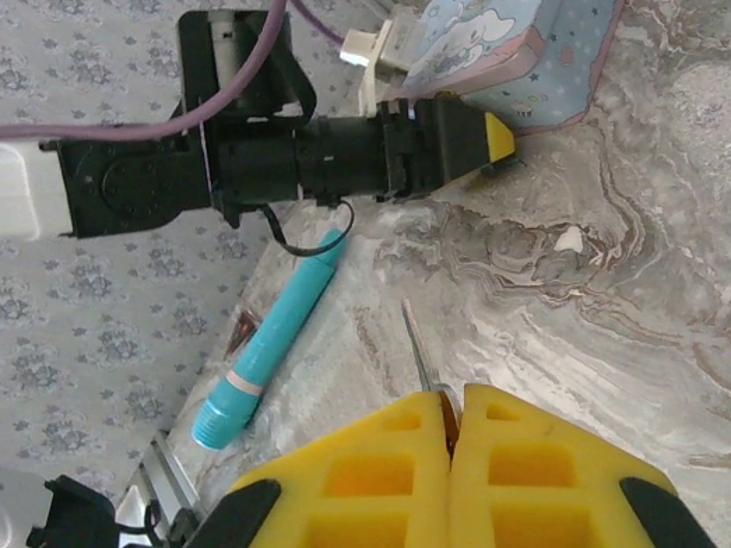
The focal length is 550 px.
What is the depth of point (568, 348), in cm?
29.7
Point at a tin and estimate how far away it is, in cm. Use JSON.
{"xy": [533, 10], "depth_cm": 35.5}
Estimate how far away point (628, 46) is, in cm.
38.8
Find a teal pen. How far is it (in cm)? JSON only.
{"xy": [281, 332], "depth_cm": 52.7}
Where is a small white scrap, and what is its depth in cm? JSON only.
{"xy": [568, 241], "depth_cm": 33.7}
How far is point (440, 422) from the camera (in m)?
0.078
